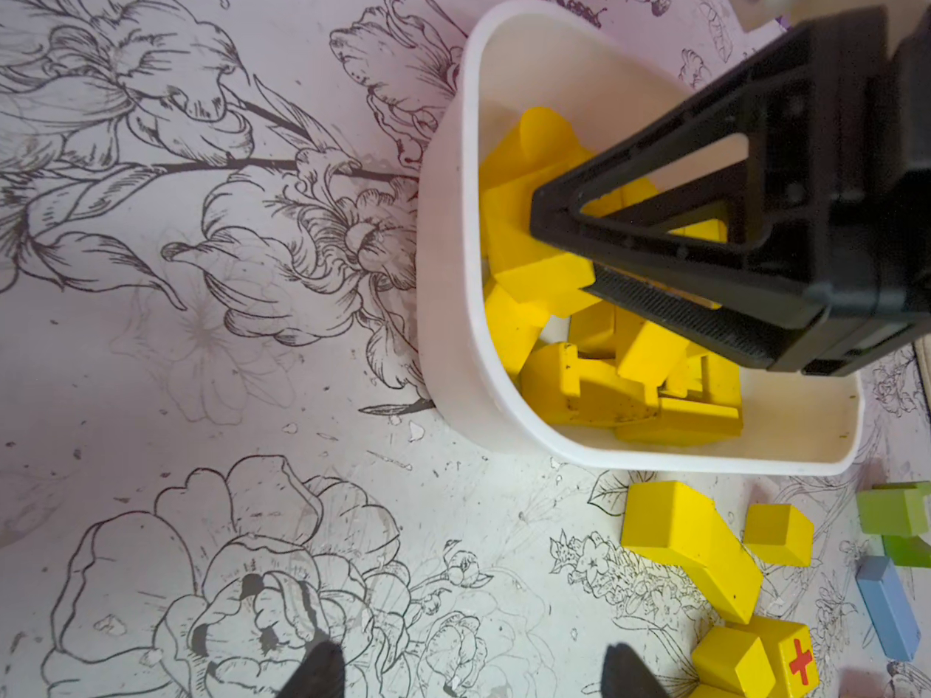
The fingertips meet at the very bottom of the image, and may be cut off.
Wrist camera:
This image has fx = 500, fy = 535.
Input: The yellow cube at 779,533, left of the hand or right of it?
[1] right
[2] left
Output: 1
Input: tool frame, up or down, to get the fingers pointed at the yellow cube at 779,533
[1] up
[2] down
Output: 2
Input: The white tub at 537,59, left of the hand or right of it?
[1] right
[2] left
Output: 1
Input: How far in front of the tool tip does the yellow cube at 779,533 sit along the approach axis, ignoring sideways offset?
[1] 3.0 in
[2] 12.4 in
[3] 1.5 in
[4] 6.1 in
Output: 4
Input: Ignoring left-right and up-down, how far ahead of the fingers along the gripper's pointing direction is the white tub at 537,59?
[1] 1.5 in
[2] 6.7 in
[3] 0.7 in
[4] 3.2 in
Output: 2
